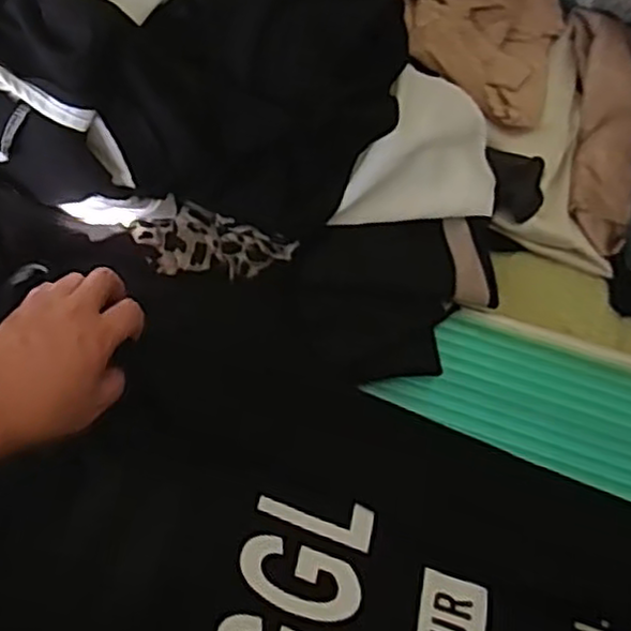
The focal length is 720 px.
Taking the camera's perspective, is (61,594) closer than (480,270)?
Yes

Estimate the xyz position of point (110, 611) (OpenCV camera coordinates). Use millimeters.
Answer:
(-132, 181, 489)

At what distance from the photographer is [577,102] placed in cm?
72.3

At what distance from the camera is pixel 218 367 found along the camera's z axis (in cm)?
54.3

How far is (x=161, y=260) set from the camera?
1.793ft

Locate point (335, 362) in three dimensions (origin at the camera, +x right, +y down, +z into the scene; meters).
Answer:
(0.012, 0.031, 0.568)

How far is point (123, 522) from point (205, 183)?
0.765 ft

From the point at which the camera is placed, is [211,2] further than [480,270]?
No

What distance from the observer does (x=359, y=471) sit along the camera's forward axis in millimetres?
553

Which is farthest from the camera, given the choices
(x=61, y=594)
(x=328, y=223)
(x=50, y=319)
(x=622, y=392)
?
(x=622, y=392)

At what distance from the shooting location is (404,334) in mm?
584

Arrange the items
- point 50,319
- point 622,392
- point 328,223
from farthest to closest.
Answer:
point 622,392 > point 328,223 > point 50,319

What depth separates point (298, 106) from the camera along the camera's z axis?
48.8 cm

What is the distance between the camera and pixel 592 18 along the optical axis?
0.735 meters

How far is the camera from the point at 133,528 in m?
0.507

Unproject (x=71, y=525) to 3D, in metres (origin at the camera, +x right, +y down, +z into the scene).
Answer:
(-0.163, 0.136, 0.497)

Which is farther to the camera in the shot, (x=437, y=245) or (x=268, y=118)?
(x=437, y=245)

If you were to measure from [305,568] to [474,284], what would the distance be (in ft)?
0.803

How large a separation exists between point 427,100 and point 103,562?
43.5 cm

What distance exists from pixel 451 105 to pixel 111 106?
1.073 feet

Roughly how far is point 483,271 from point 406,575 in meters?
0.233

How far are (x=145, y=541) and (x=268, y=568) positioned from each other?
0.269 ft

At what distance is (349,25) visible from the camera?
1.662ft
